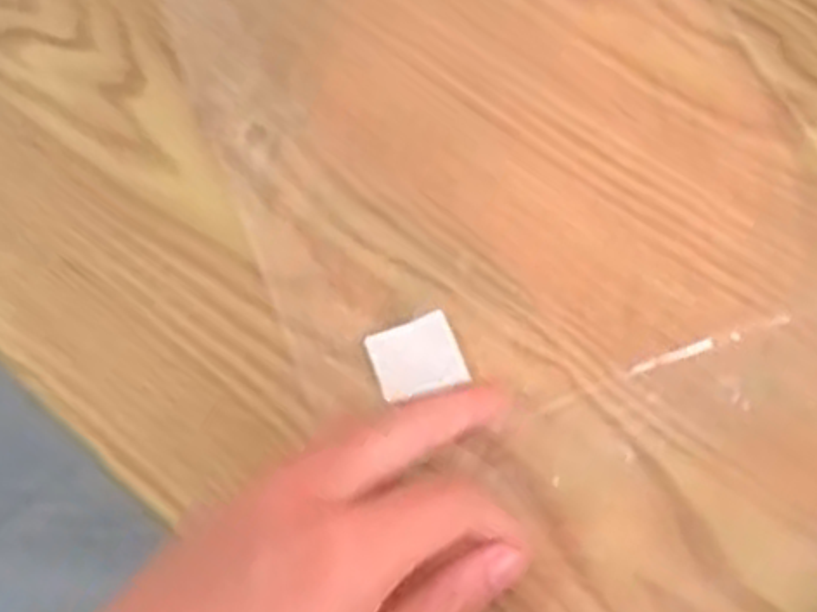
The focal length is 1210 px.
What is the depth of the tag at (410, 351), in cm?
42.4
